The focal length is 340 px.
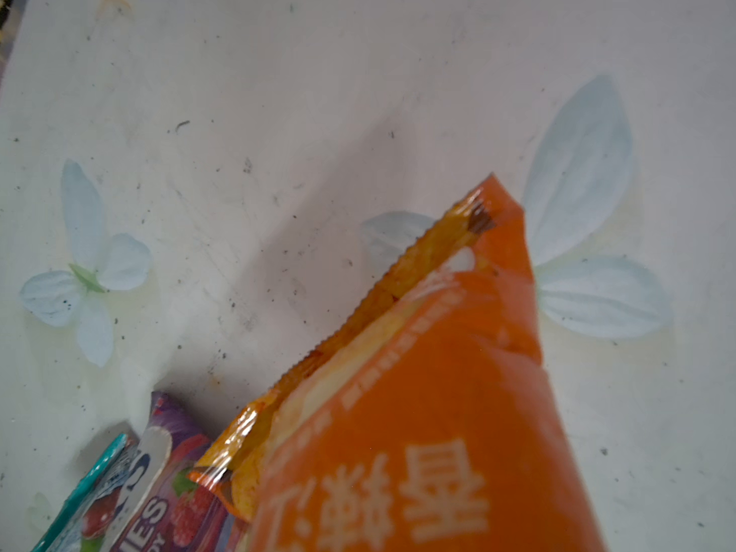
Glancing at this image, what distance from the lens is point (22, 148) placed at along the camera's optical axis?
208 mm

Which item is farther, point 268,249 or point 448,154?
point 268,249

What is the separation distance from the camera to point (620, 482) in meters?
0.131

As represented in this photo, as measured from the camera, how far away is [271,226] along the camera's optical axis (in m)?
0.165

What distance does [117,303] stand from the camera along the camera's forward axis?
0.198m

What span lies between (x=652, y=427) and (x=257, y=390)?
6.83 inches

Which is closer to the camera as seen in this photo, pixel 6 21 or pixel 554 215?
pixel 554 215

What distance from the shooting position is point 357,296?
156 millimetres

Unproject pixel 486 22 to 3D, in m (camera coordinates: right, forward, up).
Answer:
(0.044, 0.133, 0.087)

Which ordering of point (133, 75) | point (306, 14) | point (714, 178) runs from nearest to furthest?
1. point (714, 178)
2. point (306, 14)
3. point (133, 75)

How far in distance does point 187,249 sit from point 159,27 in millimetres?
102

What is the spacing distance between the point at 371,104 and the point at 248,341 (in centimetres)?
12.2

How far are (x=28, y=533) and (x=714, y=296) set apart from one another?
0.450 metres

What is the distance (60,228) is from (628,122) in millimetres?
292

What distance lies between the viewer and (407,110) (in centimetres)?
14.3

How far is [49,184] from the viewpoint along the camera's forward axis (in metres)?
0.205

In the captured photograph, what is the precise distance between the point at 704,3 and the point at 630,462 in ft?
0.488

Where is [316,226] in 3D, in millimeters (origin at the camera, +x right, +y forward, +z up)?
(-25, 158, 21)

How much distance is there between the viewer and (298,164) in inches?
6.24

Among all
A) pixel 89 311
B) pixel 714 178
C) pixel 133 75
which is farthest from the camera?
pixel 89 311

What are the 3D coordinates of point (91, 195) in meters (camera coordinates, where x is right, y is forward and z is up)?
(-0.161, 0.196, 0.043)

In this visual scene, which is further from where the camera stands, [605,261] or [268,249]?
[268,249]

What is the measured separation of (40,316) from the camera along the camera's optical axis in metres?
0.219
